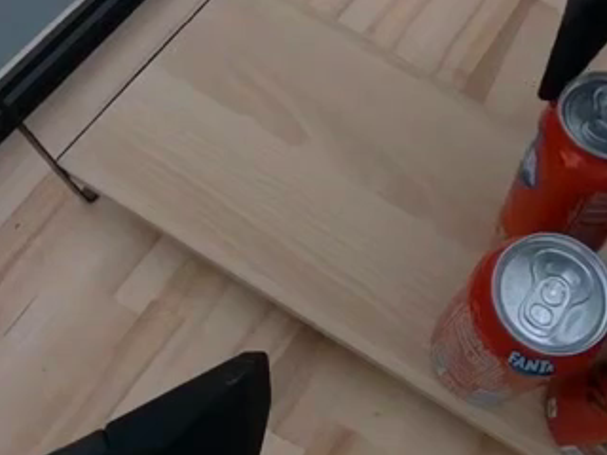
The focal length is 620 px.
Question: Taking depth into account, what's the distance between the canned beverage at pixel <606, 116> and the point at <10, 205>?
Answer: roughly 38.1 cm

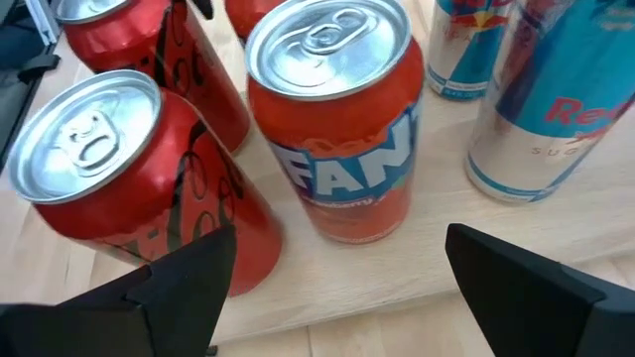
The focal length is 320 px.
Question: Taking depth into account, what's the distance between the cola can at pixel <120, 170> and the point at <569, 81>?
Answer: roughly 15.0 cm

